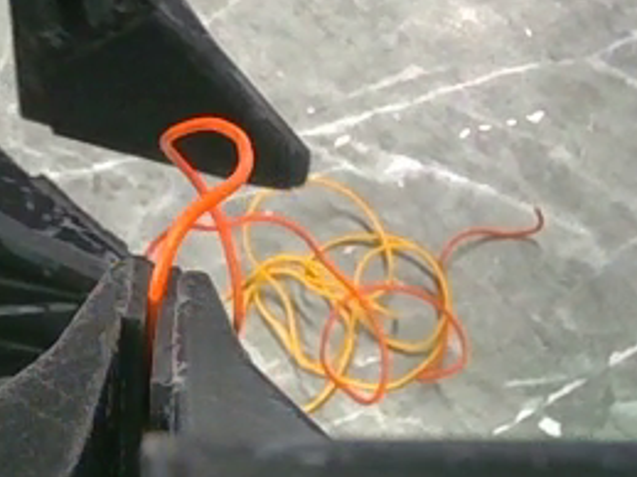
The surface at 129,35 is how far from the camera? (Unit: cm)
24.6 cm

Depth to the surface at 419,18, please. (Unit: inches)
18.9 in

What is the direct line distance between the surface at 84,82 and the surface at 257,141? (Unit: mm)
45 mm

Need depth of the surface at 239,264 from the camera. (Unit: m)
0.454 m

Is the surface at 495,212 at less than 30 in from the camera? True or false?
true

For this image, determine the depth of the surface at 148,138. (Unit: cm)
26.8 cm

